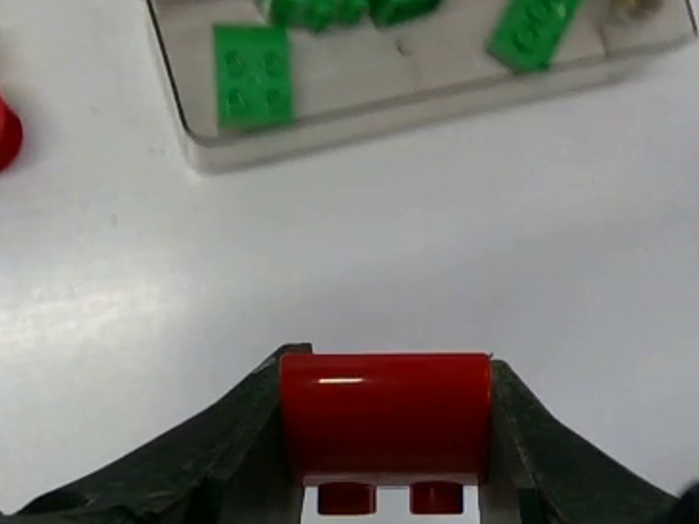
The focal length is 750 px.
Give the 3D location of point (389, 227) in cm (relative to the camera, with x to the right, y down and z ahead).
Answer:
(2.0, -1.6, 35.5)

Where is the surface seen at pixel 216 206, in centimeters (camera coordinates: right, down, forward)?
(-5.8, -2.4, 34.1)

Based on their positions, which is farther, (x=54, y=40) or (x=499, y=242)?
(x=499, y=242)

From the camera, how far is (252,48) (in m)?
0.33

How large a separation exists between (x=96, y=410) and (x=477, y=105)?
0.22 metres

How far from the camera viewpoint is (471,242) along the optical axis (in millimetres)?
362

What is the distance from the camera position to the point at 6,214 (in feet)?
1.06

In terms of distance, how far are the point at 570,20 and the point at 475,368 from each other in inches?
11.94

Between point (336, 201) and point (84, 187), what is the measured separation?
108mm

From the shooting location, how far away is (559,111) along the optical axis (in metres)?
0.38

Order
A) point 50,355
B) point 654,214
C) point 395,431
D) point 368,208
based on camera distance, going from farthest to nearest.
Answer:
point 654,214 > point 368,208 > point 50,355 > point 395,431

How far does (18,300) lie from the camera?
0.32m

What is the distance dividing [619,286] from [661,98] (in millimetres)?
105

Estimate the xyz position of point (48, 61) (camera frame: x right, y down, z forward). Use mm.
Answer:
(-126, -84, 332)

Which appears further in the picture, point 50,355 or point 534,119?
point 534,119

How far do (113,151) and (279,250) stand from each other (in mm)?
82

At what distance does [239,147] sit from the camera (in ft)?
1.08

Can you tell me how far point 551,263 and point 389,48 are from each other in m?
0.13

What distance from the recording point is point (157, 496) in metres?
0.08

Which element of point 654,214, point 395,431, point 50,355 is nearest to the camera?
point 395,431

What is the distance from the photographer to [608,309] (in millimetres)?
373

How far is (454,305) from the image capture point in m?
0.36

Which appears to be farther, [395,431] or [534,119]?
[534,119]
